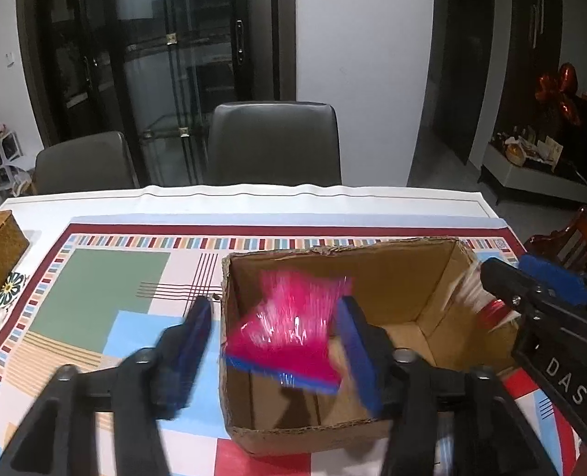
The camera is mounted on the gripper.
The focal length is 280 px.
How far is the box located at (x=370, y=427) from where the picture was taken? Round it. 15 centimeters
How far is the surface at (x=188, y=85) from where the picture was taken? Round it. 119 centimeters
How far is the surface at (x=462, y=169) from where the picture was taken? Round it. 233 centimeters
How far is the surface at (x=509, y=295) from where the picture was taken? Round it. 11 centimeters
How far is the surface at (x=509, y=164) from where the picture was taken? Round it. 165 centimeters
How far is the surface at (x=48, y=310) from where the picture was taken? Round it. 32 centimeters
